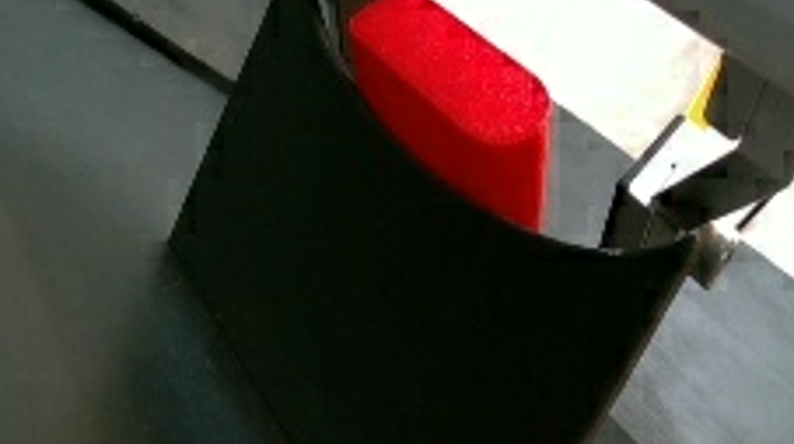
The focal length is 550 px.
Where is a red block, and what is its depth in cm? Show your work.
Location: (466, 110)
Opposite edges: (350, 24), (544, 168)
Size in the image = sqrt((544 - 350)^2 + (168 - 24)^2) = 242 px
Actual size ≈ 5.3 cm
Distance from the camera = focal length * actual size / size in the image = 550 * 5.3 / 242 = 12.0 cm
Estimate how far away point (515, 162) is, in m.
0.11
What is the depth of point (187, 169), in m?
0.22
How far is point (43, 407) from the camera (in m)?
0.09
